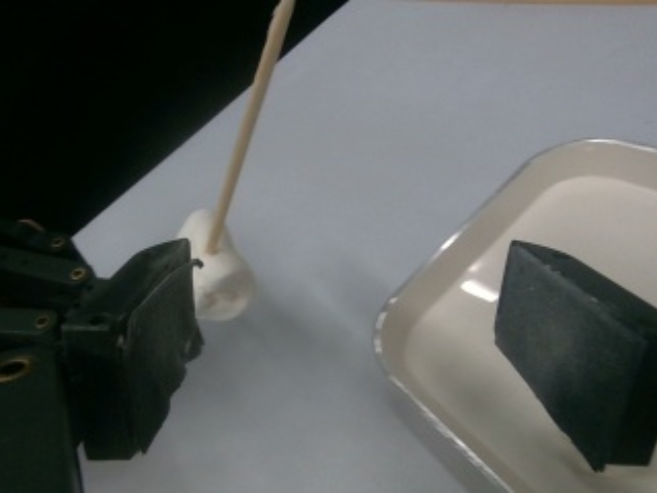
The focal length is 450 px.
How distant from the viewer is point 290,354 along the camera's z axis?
0.236m

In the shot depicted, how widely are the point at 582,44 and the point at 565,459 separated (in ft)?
0.828

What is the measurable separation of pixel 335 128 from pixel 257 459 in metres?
0.244

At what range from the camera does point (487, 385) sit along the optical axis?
18.4 cm

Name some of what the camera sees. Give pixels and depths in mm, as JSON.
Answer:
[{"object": "tray", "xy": [440, 268], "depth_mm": 213}]

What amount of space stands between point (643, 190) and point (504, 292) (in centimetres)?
15.1

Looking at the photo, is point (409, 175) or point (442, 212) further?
point (409, 175)

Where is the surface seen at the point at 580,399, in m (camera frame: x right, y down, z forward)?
(0.043, 0.026, 0.078)

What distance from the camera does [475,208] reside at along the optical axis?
0.245 meters

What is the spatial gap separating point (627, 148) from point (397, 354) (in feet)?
0.450

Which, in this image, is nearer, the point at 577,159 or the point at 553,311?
the point at 553,311

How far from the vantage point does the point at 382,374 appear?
20.7 centimetres

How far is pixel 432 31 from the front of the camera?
0.379 m

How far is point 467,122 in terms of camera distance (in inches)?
11.43

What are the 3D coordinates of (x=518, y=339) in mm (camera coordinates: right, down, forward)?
(40, 20, 96)

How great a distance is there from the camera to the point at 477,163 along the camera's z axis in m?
0.264

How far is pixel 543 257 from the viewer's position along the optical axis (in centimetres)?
9.0

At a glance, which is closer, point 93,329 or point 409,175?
point 93,329
